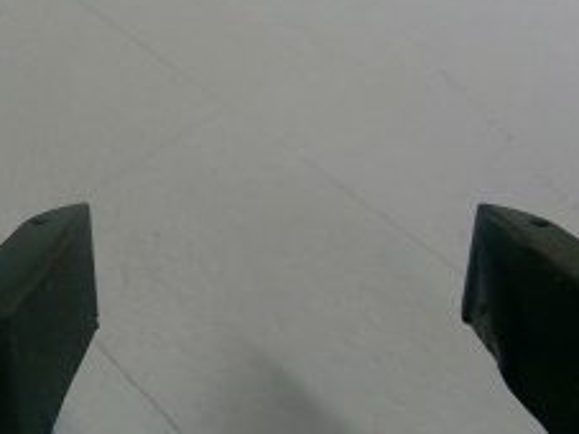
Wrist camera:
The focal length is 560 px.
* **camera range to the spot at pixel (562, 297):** 3.2 in.
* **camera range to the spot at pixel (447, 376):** 6.1 in.
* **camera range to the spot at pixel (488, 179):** 8.1 in.
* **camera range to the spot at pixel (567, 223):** 7.9 in.
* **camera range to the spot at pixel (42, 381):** 2.9 in.
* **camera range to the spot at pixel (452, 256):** 7.1 in.
